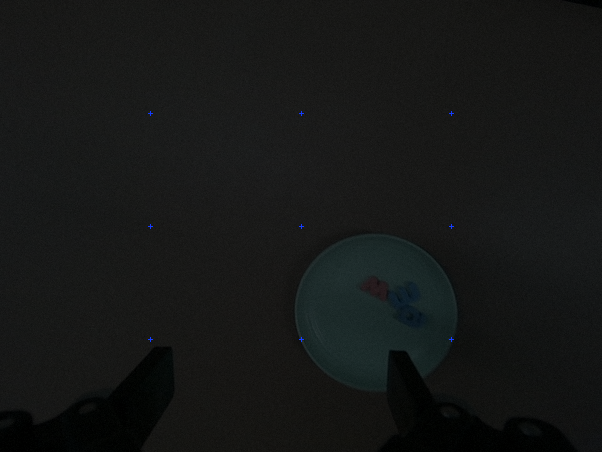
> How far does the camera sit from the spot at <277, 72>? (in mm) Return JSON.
{"answer_mm": 471}
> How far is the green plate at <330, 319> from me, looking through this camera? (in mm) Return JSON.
{"answer_mm": 480}
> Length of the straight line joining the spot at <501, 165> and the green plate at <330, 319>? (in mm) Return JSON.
{"answer_mm": 290}
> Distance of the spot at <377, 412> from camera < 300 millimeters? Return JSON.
{"answer": false}
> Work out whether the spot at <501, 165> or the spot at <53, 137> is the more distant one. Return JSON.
{"answer": "spot at <53, 137>"}
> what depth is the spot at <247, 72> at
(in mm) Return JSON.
{"answer_mm": 476}
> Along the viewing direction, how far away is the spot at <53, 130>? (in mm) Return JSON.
{"answer_mm": 515}
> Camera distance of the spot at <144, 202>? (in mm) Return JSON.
{"answer_mm": 506}
